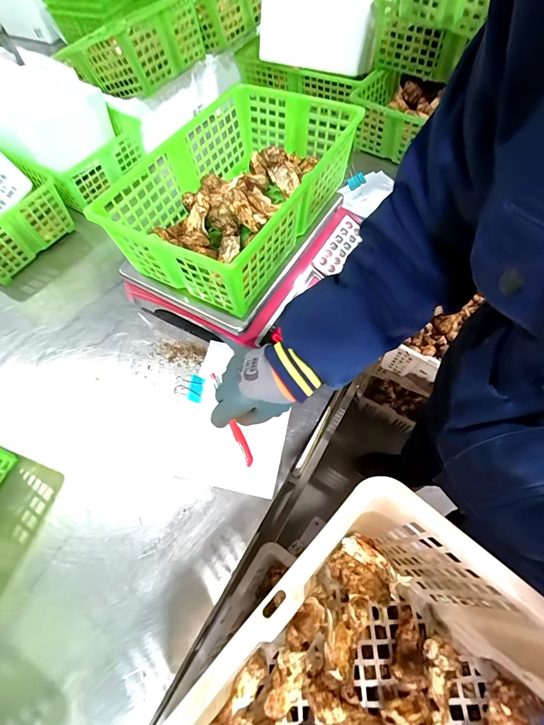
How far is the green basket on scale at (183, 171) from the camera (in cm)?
47.3
